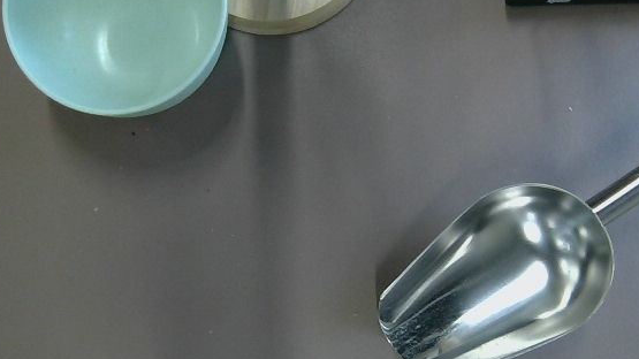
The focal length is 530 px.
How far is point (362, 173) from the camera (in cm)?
36.6
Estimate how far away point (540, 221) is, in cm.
33.1
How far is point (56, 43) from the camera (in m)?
0.344
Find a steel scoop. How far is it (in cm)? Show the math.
Pixel: (518, 272)
Edges: (522, 185), (582, 322)
Apparent span = sqrt((582 - 522)^2 + (322 - 185)^2) = 150 px
Actual span: about 9.1 cm
Depth = focal length * actual span / apparent span = 530 * 9.1 / 150 = 32.2 cm
